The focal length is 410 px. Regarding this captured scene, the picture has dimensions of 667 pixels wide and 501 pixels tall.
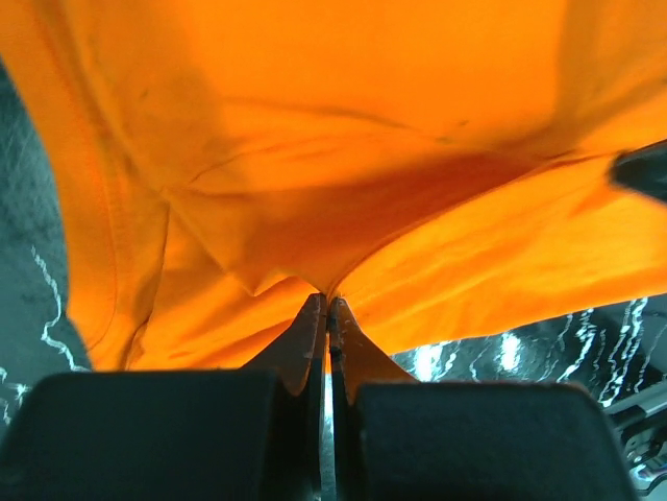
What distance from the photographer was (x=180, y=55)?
135 millimetres

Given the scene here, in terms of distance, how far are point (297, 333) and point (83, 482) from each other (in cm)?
7.6

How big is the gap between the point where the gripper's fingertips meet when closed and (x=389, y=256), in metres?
0.044

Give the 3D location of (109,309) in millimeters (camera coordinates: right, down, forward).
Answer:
(-90, 22, 161)

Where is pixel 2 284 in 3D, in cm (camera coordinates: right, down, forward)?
(-13.0, 1.2, 15.7)

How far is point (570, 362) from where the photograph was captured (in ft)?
1.078

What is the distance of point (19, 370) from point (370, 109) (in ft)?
0.615

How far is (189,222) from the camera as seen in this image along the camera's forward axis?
15.5 cm

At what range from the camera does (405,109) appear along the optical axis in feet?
0.557

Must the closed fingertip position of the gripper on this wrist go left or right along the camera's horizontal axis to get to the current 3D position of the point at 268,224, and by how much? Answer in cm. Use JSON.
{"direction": "left", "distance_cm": 2.6}

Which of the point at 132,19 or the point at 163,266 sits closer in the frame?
the point at 132,19

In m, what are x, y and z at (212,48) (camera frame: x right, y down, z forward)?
(-0.042, -0.070, 0.138)

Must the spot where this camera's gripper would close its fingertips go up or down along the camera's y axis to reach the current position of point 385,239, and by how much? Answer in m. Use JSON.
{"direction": "up", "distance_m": 0.026}

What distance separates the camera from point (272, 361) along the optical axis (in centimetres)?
8.5

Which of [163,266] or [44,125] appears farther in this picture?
[163,266]

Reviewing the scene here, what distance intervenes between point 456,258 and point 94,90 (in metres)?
0.169

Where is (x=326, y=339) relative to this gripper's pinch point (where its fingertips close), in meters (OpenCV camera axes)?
(0.000, 0.002, -0.046)

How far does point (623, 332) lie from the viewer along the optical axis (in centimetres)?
33.6

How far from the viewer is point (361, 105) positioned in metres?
0.163

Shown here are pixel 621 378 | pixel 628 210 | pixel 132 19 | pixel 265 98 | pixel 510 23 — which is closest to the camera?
pixel 132 19

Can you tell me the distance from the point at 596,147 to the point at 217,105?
0.641 ft

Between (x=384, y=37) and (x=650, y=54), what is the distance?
0.148 m

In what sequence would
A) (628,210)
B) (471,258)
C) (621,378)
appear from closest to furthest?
(471,258), (628,210), (621,378)

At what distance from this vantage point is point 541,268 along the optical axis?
0.252 meters

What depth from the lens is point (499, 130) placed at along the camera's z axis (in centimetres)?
19.0

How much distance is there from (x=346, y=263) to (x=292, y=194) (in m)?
0.036

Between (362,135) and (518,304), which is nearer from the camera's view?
(362,135)
